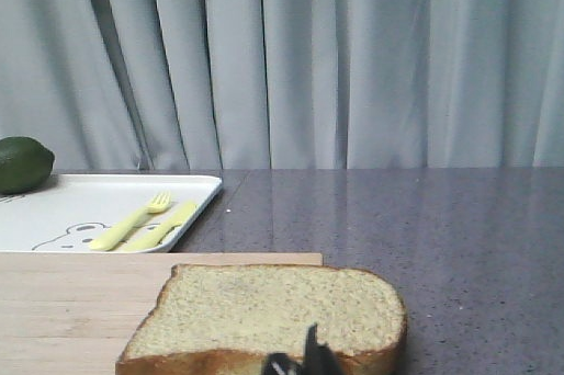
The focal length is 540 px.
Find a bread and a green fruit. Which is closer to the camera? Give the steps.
Bread: pixel (217, 321), depth: about 28.5 cm
Green fruit: pixel (14, 166), depth: about 63.2 cm
Compare the depths: 28.5 < 63.2
Closer to the camera: bread
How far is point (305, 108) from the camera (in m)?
0.741
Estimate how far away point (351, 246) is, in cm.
48.4
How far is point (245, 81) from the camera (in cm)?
73.1
